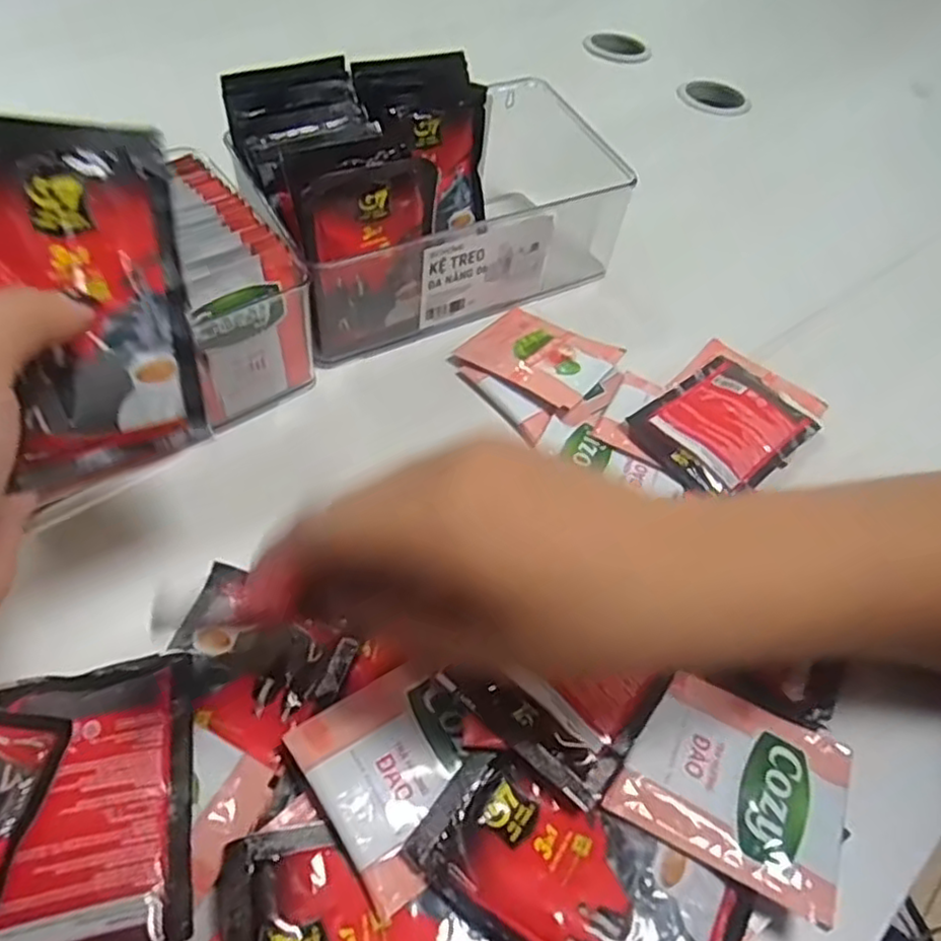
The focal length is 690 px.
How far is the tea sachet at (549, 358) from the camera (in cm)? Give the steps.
Edge pixels: (454, 356), (624, 351)
Real size ≈ 9.5 cm
Apparent size = √((624 - 454)² + (356 - 351)²) = 170 px
Depth = focal length · real size / apparent size = 690 · 9.5 / 170 = 38.6 cm
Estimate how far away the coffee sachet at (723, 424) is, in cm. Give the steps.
Edge pixels: (675, 384), (769, 475)
Real size ≈ 6.8 cm
Apparent size = √((769 - 675)² + (475 - 384)²) = 131 px
Depth = focal length · real size / apparent size = 690 · 6.8 / 131 = 35.8 cm
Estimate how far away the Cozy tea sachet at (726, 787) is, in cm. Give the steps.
Edge pixels: (606, 792), (834, 920)
Real size ≈ 9.3 cm
Apparent size = √((834 - 606)² + (920 - 792)²) = 261 px
Depth = focal length · real size / apparent size = 690 · 9.3 / 261 = 24.6 cm
